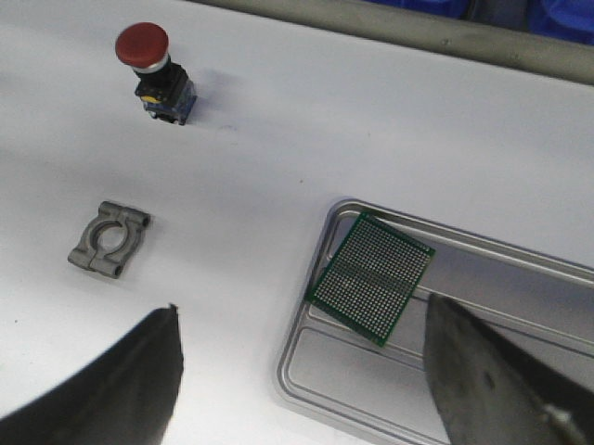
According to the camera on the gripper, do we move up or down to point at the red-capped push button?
up
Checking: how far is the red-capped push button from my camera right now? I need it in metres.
0.324
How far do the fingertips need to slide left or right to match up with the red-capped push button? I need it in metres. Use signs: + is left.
+0.113
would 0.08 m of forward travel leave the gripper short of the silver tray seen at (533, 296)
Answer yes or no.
Yes.
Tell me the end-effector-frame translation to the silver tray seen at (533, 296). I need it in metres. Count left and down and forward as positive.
[-0.155, +0.090, +0.172]
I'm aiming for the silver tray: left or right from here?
right
